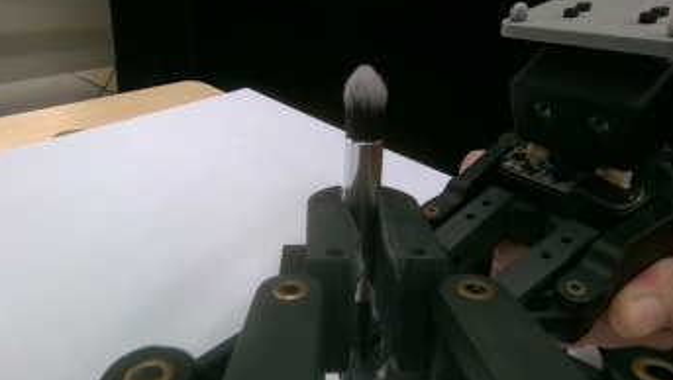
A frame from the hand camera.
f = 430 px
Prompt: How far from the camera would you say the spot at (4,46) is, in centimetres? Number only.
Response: 132.1

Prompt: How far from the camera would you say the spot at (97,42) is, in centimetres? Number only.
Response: 160.2

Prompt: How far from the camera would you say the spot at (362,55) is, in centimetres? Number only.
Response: 106.3

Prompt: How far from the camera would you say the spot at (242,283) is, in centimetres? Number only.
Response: 29.4

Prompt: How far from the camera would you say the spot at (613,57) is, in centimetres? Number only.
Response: 14.0

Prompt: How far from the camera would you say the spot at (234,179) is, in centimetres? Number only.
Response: 40.6

